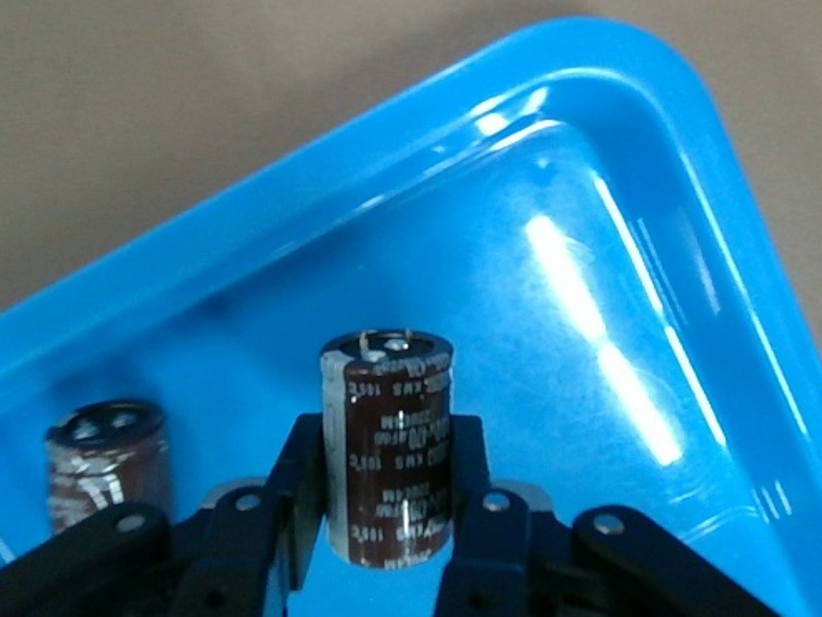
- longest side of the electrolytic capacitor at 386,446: 51 mm
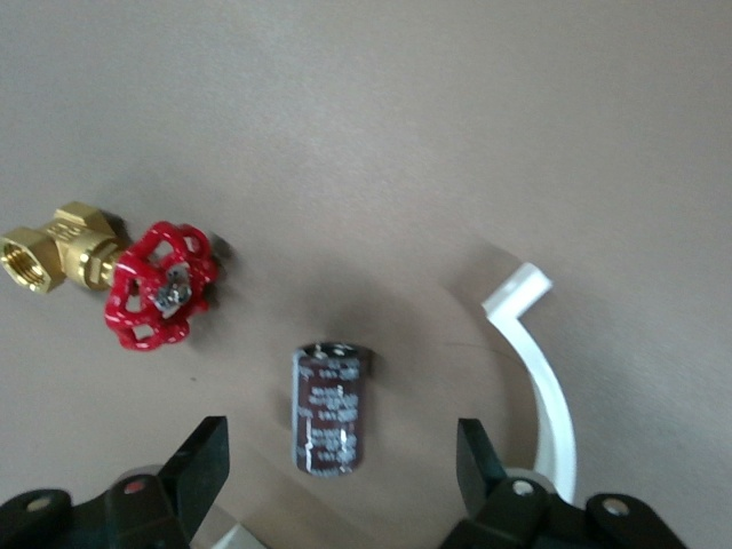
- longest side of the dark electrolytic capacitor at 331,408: 52 mm
